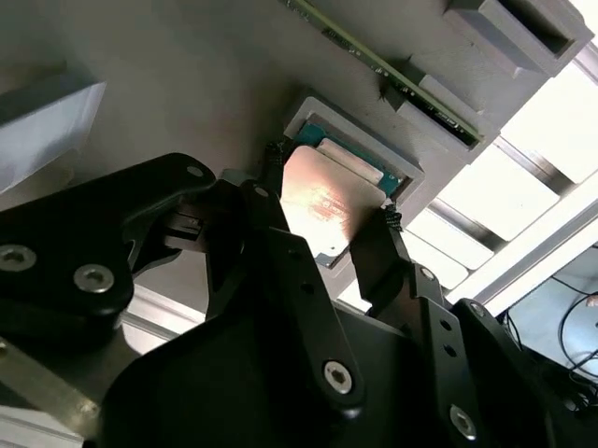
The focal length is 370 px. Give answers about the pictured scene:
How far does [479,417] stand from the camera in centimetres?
6.9

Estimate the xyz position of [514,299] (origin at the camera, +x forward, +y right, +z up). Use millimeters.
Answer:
(209, 123, -44)

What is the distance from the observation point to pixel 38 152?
0.126 meters

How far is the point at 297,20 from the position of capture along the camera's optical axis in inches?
5.13

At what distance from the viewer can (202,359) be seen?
6.3 centimetres

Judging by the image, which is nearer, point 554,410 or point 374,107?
point 554,410

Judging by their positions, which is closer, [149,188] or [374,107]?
[149,188]

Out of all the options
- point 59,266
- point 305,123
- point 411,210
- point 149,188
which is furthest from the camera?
point 411,210

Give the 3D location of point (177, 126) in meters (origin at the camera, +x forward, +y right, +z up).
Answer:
(0.151, -0.049, 0.039)

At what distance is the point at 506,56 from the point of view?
132mm

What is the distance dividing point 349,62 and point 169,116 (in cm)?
7.4

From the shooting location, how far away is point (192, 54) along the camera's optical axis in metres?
0.137

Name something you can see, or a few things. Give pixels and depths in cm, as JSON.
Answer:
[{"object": "thin green card", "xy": [392, 70], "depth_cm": 11.7}, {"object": "cpu", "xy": [326, 200], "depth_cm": 14.6}]

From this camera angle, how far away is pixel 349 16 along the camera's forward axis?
0.129 meters

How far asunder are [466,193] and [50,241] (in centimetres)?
16.5

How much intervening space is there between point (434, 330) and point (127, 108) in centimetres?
13.7

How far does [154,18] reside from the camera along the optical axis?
13.1cm
